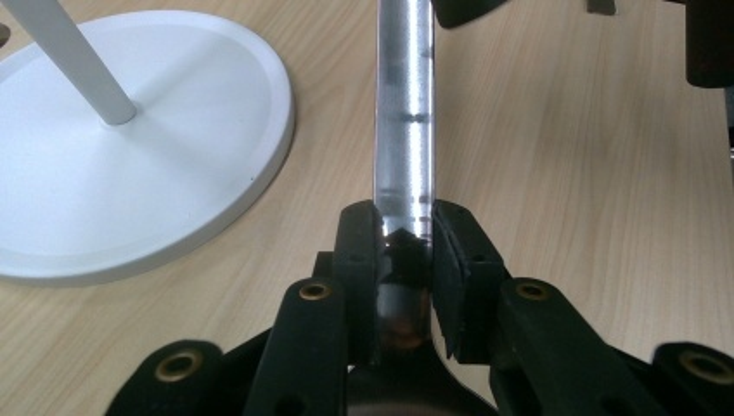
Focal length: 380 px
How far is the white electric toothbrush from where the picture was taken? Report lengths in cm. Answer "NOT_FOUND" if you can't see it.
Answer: NOT_FOUND
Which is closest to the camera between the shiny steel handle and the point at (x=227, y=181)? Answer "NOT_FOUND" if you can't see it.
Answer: shiny steel handle
